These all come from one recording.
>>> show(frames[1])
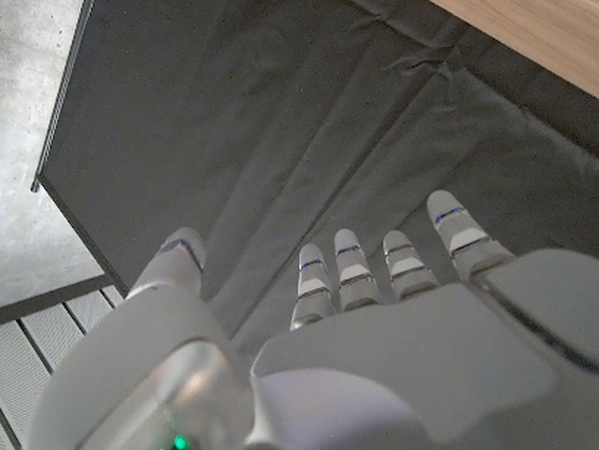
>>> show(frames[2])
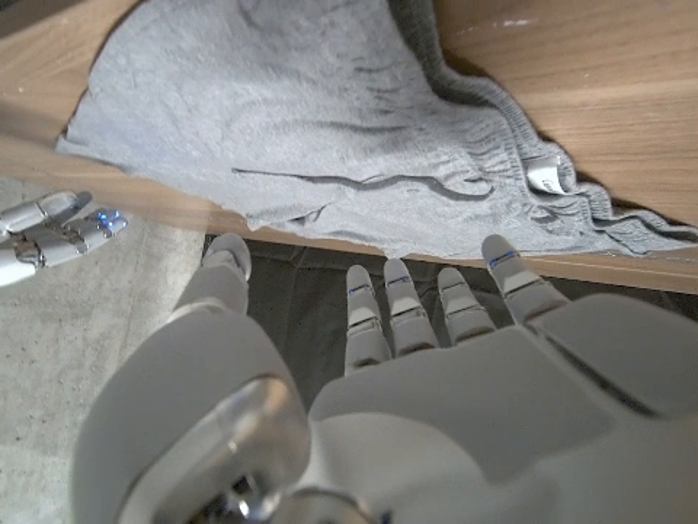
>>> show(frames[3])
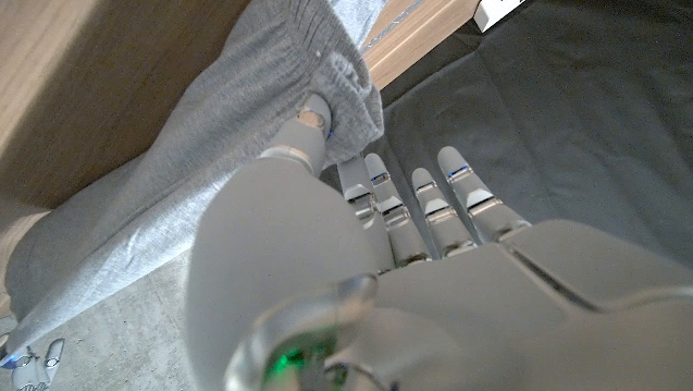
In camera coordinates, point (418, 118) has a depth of 69.5 cm.
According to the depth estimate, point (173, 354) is 86.7 cm from the camera.
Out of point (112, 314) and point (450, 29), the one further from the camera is point (112, 314).
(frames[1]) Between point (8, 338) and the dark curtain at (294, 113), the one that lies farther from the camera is point (8, 338).
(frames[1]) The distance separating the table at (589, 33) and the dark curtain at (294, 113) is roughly 37.1 cm.
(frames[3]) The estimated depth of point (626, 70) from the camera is 54.6 cm.
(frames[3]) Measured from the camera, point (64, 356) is 65.6 cm away.
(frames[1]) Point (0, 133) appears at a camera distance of 86.0 cm.
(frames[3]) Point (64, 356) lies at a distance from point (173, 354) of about 28.7 cm.
